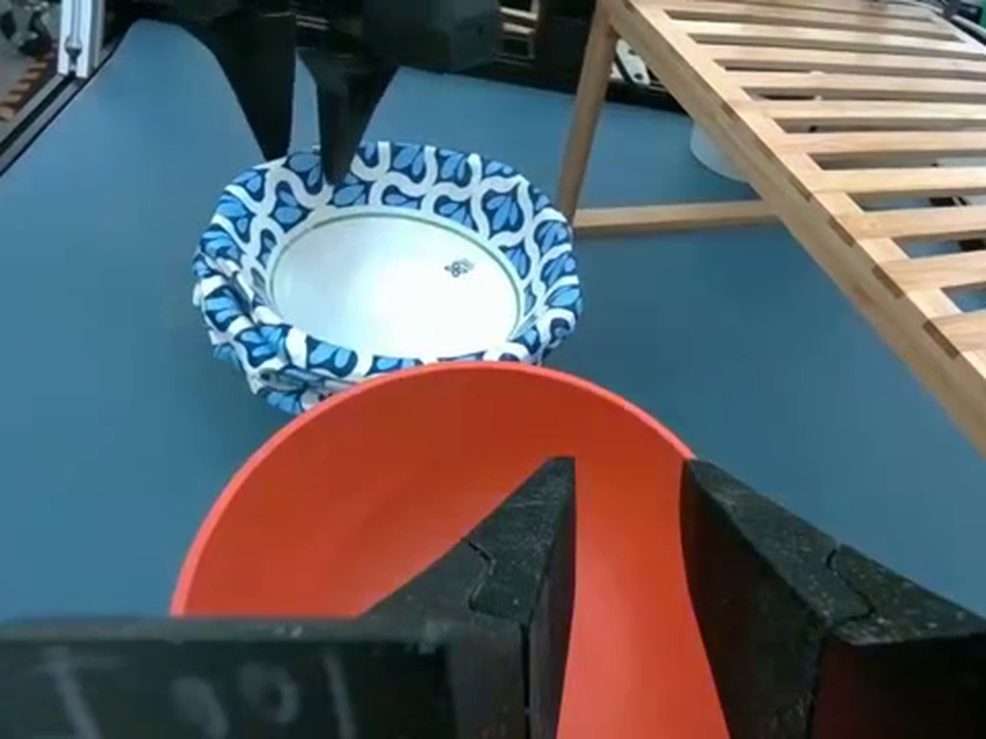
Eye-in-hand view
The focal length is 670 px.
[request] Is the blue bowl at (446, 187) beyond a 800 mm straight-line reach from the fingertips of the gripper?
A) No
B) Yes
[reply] A
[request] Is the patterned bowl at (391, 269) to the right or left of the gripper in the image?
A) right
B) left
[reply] B
